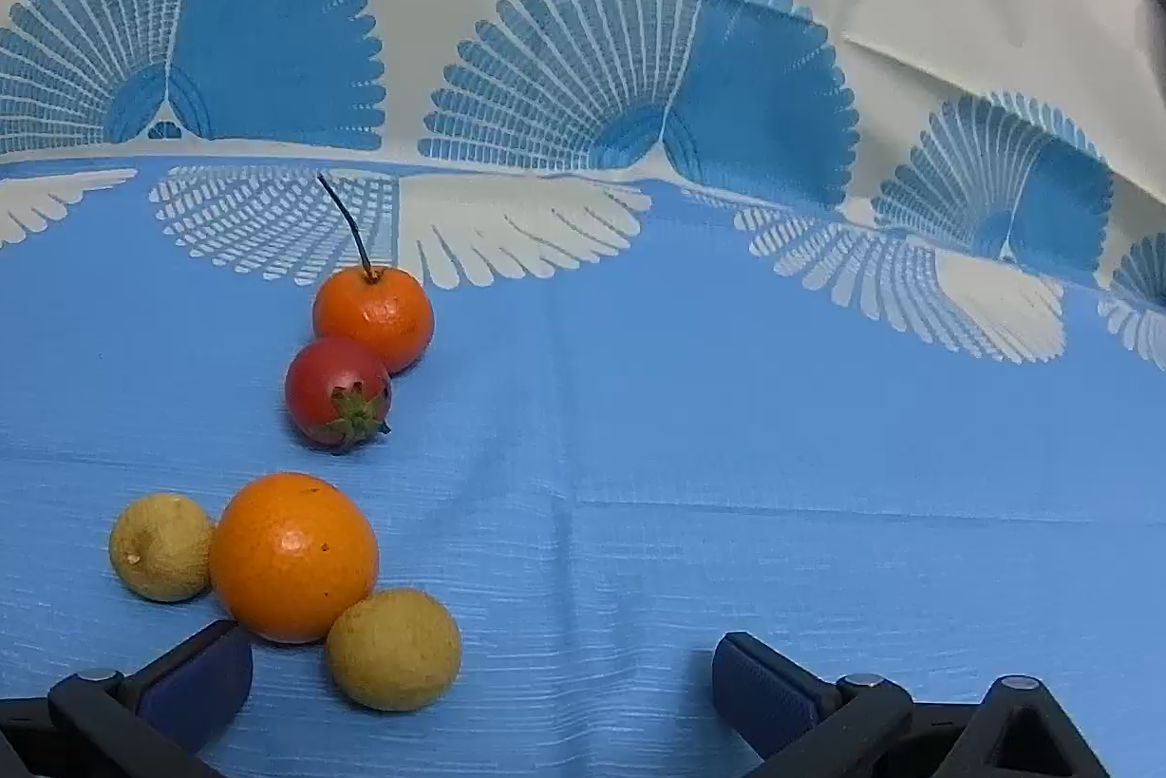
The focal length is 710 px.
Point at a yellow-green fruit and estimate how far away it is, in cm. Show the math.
Location: (393, 651)
Opposite edges: (335, 681), (454, 622)
Size in pixels = √((454 − 335)² + (681 − 622)²) = 133 px
Actual size ≈ 2.7 cm
Distance from the camera = focal length × actual size / size in pixels = 710 × 2.7 / 133 = 14.4 cm
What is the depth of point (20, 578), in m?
0.150
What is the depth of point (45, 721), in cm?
7.9
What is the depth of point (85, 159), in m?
0.357
